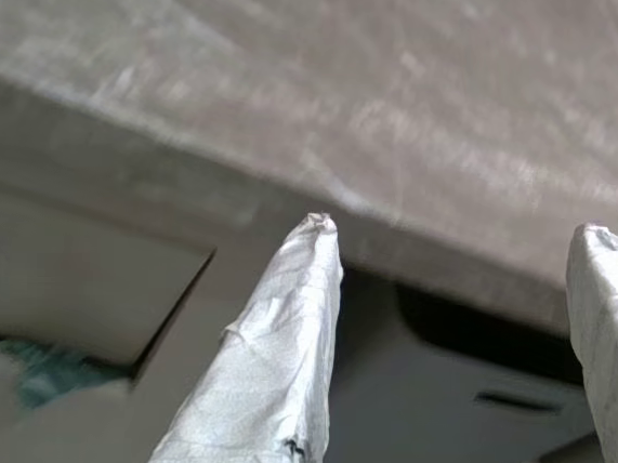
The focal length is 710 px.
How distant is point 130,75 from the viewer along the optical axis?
1.040ft

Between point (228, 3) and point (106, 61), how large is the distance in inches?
3.64

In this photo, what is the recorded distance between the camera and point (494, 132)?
420 millimetres

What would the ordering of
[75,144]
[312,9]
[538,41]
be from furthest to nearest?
[538,41] → [312,9] → [75,144]

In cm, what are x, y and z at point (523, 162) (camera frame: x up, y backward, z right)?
(4.1, -41.3, 12.7)

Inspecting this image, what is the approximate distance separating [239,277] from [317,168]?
0.333 ft

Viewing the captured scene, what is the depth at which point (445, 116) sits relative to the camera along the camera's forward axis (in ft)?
1.336

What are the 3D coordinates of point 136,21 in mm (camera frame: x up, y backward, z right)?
(95, -342, -77)

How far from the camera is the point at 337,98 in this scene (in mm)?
372

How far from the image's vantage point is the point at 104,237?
1.255 ft

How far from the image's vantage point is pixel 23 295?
17.31 inches

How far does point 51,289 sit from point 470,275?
243 mm

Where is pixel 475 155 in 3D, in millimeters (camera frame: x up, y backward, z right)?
(43, -396, 94)

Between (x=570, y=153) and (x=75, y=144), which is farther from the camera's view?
(x=570, y=153)

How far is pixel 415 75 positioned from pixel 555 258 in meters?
0.138

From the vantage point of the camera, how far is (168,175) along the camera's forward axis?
318 mm

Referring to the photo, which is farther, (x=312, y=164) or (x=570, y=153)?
(x=570, y=153)

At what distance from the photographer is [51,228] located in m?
0.378

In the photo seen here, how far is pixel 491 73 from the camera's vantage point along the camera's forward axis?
1.531 feet

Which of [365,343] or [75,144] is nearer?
[75,144]

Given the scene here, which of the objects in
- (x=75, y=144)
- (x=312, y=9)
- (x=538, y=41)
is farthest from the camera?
(x=538, y=41)

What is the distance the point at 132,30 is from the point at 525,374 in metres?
0.330

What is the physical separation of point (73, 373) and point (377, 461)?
26.5cm
